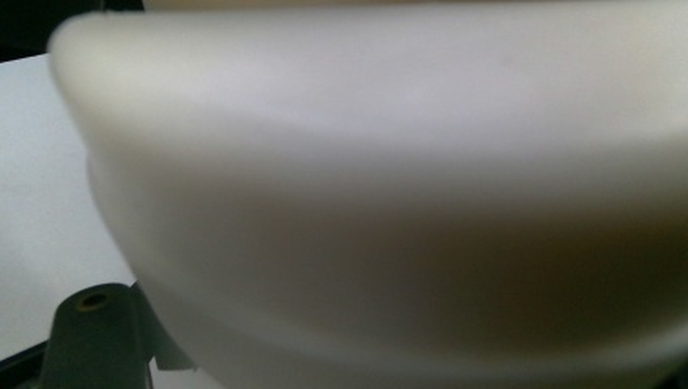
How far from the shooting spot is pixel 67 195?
18.2 cm

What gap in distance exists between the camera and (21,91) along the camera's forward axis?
26.6cm

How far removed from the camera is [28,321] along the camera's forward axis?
0.131 metres

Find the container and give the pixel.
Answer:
(390, 187)

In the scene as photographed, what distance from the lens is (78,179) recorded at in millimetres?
192

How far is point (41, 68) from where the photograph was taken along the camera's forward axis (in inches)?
11.70

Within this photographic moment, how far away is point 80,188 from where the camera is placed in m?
0.186

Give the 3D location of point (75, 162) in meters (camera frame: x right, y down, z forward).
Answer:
(-0.155, -0.018, 0.202)

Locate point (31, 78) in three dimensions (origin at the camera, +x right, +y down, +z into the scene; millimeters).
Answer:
(-252, -93, 283)

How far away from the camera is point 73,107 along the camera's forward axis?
0.245 m

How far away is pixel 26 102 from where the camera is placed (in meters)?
0.253
